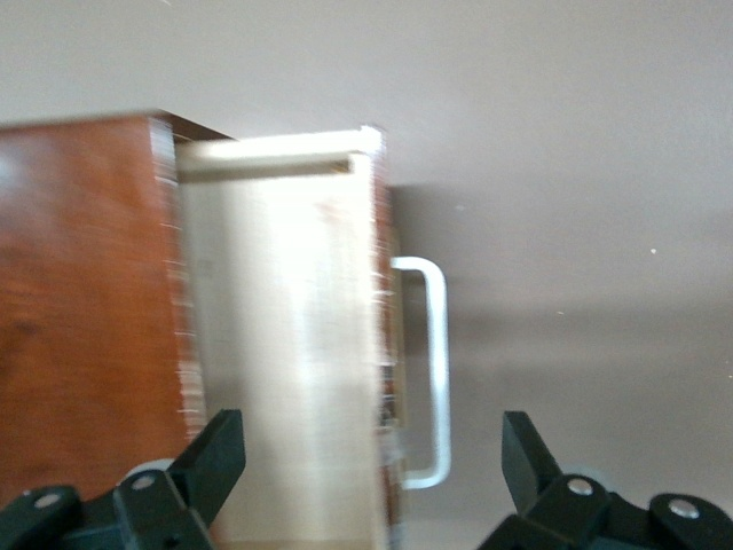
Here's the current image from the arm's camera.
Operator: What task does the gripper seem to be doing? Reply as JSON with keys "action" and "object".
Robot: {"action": "open or close", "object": "drawer"}
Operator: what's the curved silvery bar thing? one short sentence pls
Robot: It's a pull handle.
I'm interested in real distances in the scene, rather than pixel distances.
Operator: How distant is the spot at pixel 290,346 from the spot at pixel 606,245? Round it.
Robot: 31 centimetres
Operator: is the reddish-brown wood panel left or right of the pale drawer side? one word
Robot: Left
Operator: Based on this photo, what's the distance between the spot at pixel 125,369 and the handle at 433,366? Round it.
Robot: 29 centimetres
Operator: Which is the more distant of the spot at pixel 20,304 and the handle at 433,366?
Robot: The handle at 433,366
